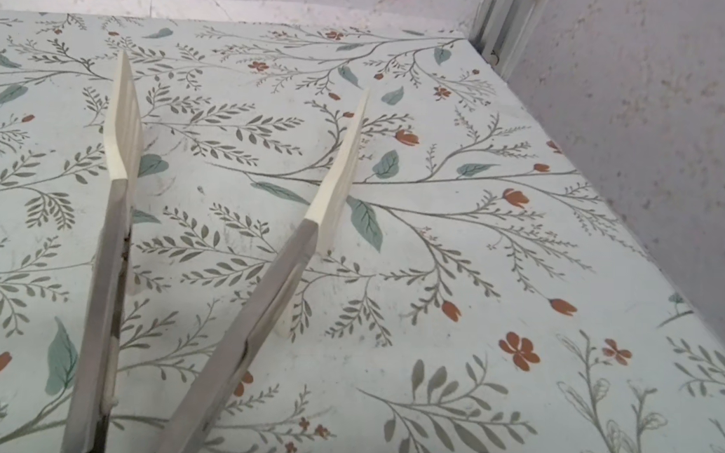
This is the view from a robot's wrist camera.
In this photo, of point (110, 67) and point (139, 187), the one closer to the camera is point (139, 187).
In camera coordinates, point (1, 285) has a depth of eighteen centimetres.
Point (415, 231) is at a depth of twenty-seven centimetres.
